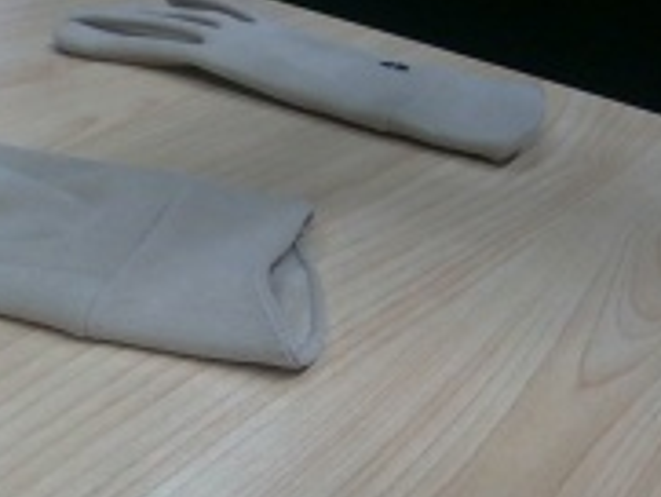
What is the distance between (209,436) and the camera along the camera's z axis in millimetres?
181

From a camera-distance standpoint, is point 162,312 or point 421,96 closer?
point 162,312

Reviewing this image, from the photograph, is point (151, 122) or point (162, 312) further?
point (151, 122)

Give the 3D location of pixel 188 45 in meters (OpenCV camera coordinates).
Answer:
(-0.070, -0.098, 0.385)

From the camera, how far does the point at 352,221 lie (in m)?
0.281

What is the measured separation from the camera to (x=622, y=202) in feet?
1.049

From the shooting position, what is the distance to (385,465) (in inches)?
7.11

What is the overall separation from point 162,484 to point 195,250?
0.292ft

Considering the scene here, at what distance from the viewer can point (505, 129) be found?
0.349m

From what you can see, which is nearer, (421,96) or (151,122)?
(151,122)

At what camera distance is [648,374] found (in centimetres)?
22.5

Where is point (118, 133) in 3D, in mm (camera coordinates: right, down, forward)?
(-88, -47, 322)

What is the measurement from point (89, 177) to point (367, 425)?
0.134m

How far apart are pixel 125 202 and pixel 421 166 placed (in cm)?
12.9

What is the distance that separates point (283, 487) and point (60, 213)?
0.125m

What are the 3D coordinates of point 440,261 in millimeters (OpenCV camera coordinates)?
(35, 4, 265)

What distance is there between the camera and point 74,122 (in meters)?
0.327

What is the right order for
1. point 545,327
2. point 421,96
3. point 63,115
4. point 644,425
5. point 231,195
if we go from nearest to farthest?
point 644,425, point 545,327, point 231,195, point 63,115, point 421,96

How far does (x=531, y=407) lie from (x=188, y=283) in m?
0.100

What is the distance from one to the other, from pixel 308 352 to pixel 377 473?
0.136 ft

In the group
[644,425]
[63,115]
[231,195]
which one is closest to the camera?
[644,425]

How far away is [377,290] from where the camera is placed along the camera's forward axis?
0.244 metres

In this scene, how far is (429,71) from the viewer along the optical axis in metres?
0.392
